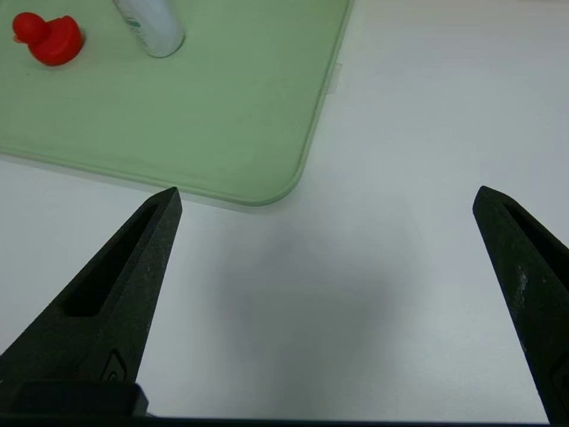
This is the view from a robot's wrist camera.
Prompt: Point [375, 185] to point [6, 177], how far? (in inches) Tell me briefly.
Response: The actual distance between point [375, 185] and point [6, 177] is close to 12.0 in.

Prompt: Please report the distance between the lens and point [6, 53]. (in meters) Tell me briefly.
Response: The camera sees point [6, 53] at a depth of 0.384 m.

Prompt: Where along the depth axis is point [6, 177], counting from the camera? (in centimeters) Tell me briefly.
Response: Relative to the camera, point [6, 177] sits at a depth of 32.8 cm.

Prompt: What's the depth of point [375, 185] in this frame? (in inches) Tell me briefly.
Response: The camera sees point [375, 185] at a depth of 10.5 in.

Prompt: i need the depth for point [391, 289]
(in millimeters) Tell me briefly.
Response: Seen from the camera, point [391, 289] lies at a depth of 239 mm.

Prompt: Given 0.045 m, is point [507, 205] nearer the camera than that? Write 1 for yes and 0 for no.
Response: 0

